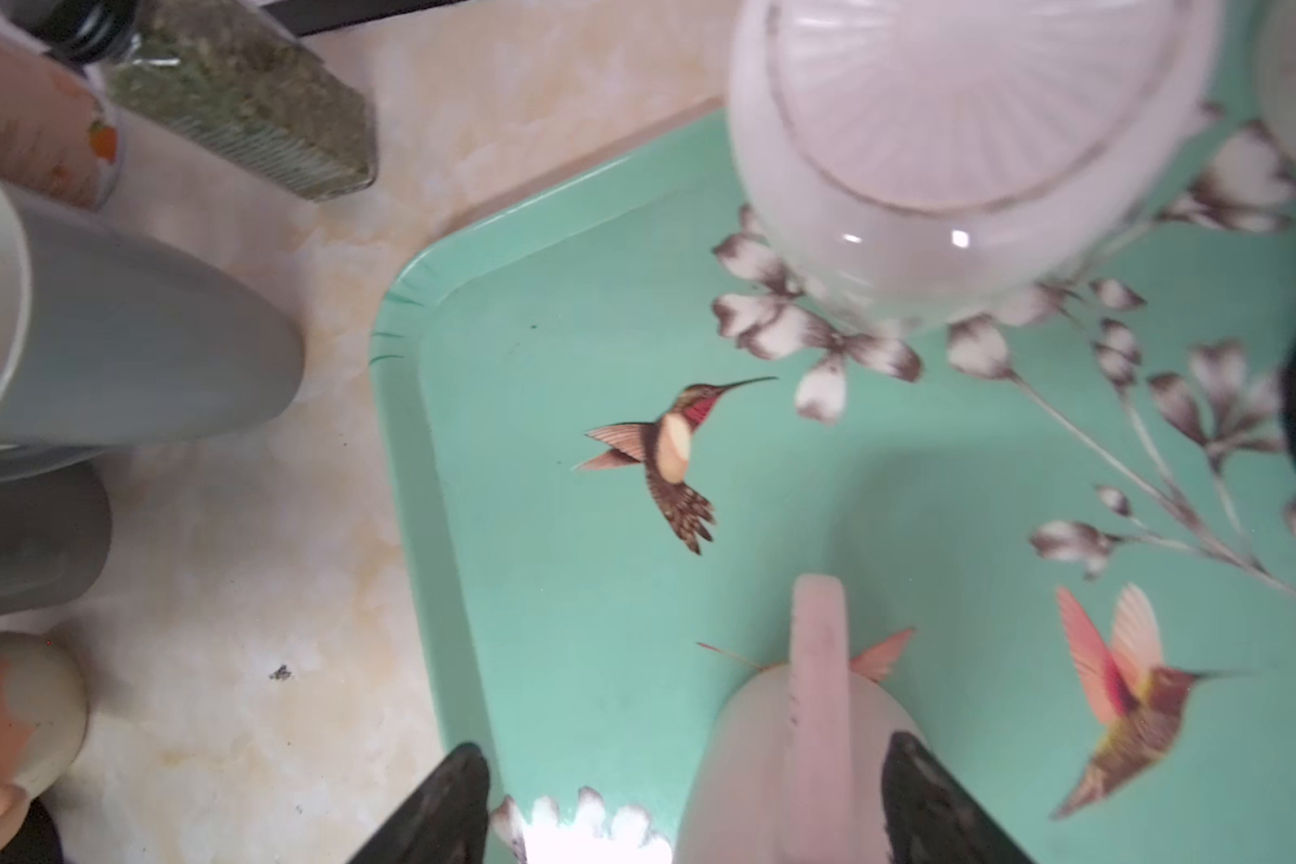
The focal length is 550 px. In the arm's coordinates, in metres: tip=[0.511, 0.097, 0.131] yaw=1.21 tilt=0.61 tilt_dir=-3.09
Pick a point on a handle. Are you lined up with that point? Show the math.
Handle: pixel (820, 786)
Spot straight below the gripper: (758, 628)
Offset right in the picture ~ 0.023 m
Offset up in the picture ~ -0.014 m
Picture right, in the arm's axes = (cos(yaw), sin(yaw)) = (cos(1.21), sin(1.21)) = (0.353, 0.936)
Picture up, in the arm's axes = (-sin(yaw), cos(yaw)) = (-0.936, 0.353)
Move = offset right * picture right + offset up * picture up = 0.023 * (0.353, 0.936) + (-0.014) * (-0.936, 0.353) = (0.021, 0.017) m
New position = tip + move = (0.511, 0.097) + (0.021, 0.017) = (0.532, 0.114) m
Length of the move = sqrt(0.021**2 + 0.017**2) = 0.027 m
Lined up (within 0.02 m)? 0.027 >= 0.02, so no
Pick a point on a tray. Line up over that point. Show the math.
Tray: pixel (1288, 844)
Spot straight below the gripper: (758, 628)
Offset right in the picture ~ 0.153 m
Offset up in the picture ~ -0.050 m
Picture right, in the arm's axes = (cos(yaw), sin(yaw)) = (cos(1.21), sin(1.21)) = (0.353, 0.936)
Picture up, in the arm's axes = (-sin(yaw), cos(yaw)) = (-0.936, 0.353)
Move = offset right * picture right + offset up * picture up = 0.153 * (0.353, 0.936) + (-0.050) * (-0.936, 0.353) = (0.101, 0.126) m
New position = tip + move = (0.511, 0.097) + (0.101, 0.126) = (0.612, 0.223) m
Length of the move = sqrt(0.101**2 + 0.126**2) = 0.161 m
Lined up before moving (within 0.02 m)? 0.161 >= 0.02, so no
